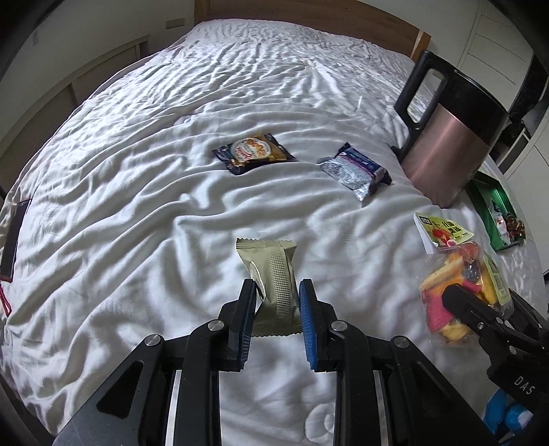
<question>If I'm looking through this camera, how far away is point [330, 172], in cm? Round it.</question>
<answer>26 cm.</answer>
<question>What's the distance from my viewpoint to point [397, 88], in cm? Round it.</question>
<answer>61 cm.</answer>
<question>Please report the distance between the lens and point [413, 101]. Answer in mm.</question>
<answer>564 mm.</answer>
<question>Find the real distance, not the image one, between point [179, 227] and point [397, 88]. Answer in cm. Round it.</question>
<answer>93 cm.</answer>
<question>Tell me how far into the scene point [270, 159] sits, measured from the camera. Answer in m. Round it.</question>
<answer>0.24 m.</answer>
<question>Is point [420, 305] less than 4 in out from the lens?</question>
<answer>No.</answer>
